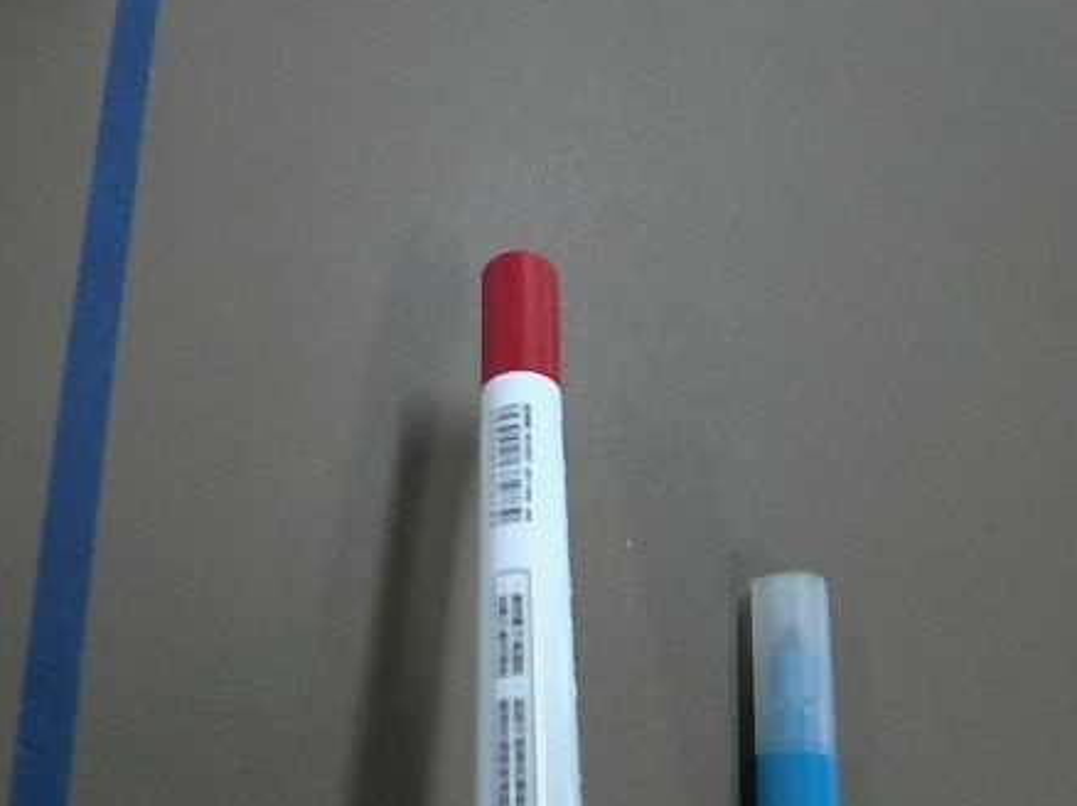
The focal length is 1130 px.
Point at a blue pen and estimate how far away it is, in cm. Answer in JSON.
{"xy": [792, 674], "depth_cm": 22.3}
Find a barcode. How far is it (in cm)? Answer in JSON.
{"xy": [515, 416], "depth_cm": 19.4}
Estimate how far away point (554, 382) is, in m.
0.20
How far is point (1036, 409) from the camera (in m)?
0.28
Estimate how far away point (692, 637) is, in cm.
23.4
